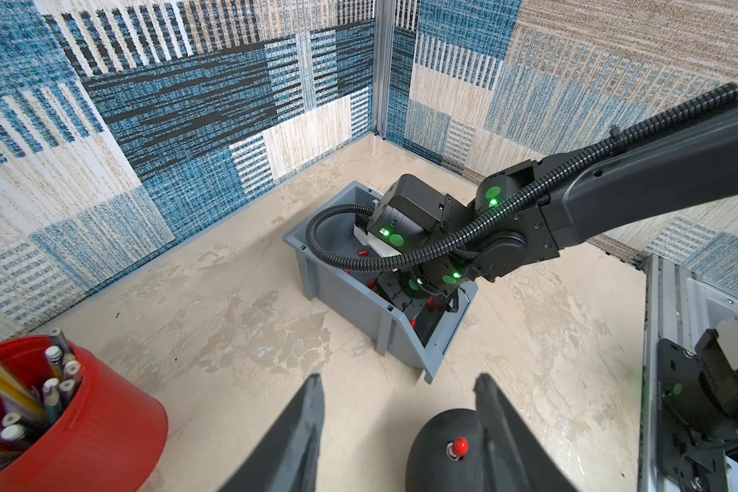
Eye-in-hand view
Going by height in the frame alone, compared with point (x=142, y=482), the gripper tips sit higher.
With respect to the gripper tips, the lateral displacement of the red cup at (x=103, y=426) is 25 centimetres left.
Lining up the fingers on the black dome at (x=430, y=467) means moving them 2 centimetres right and 20 centimetres down.
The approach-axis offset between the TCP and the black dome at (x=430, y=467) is 7 centimetres.
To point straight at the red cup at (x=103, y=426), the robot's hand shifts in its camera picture down.
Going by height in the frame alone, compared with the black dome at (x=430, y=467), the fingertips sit higher.
